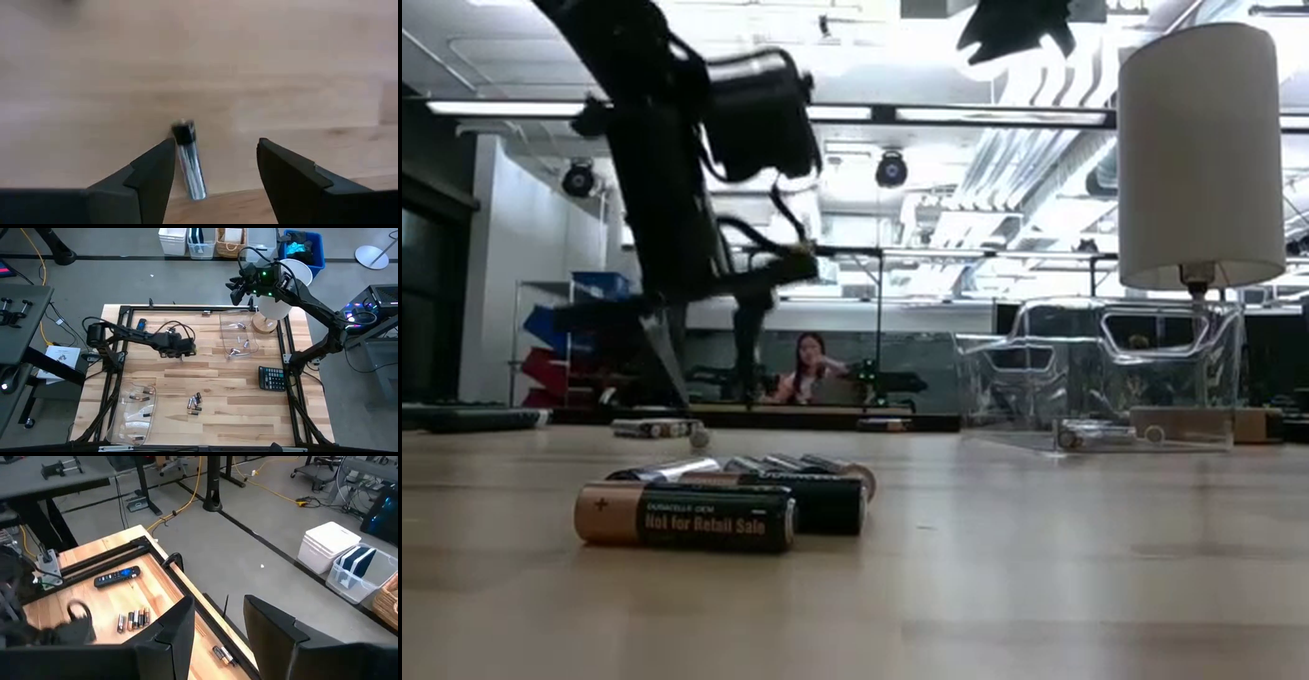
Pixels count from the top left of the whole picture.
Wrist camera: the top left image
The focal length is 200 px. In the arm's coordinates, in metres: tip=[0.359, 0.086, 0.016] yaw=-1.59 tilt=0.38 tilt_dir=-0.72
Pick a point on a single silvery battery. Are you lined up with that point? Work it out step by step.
Single silvery battery: at (189, 163)
Where the gripper would land: (204, 139)
Gap right in the image ≈ -0.012 m
Gap up in the image ≈ -0.015 m
Image right, in the arm's axes = (cos(yaw), sin(yaw)) = (cos(-1.59), sin(-1.59)) = (-0.019, -1.000)
Image up, in the arm's axes = (-sin(yaw), cos(yaw)) = (1.000, -0.019)
Move = gap right × image right + gap up × image up = -0.012 × (-0.019, -1.000) + (-0.015) × (1.000, -0.019) = (-0.015, 0.012) m
New position = tip + move = (0.359, 0.086) + (-0.015, 0.012) = (0.344, 0.098) m
Length of the move = √((-0.015)² + 0.012²) = 0.019 m
Lined up (within 0.02 m)? 0.019 < 0.02, so yes
